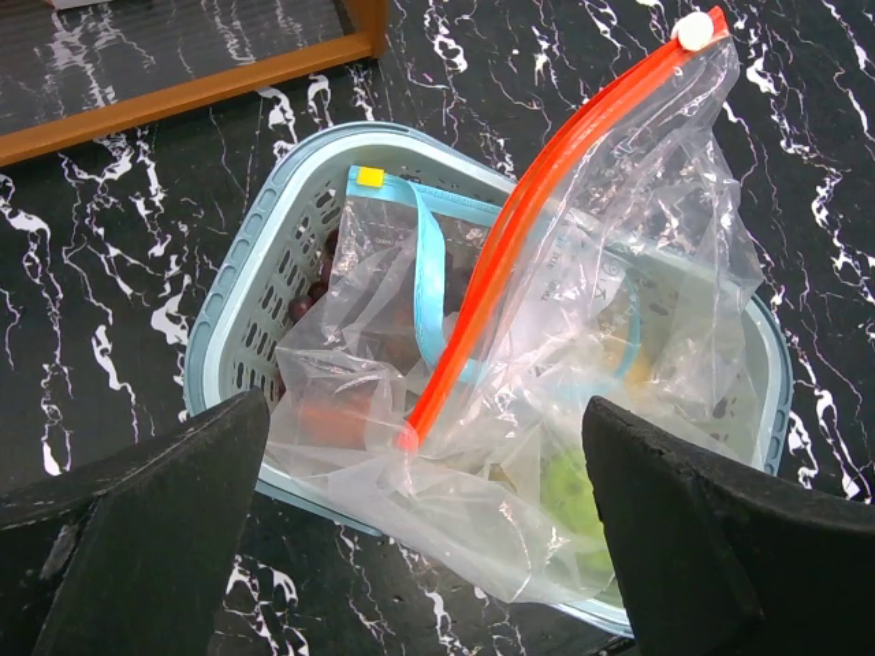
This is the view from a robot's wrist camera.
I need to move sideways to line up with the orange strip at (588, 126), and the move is 0.071 m right.
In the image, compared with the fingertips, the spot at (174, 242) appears higher.
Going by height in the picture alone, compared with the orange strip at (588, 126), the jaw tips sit lower.
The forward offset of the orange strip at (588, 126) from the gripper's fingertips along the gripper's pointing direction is 0.139 m.
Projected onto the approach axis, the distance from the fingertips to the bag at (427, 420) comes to 0.059 m.
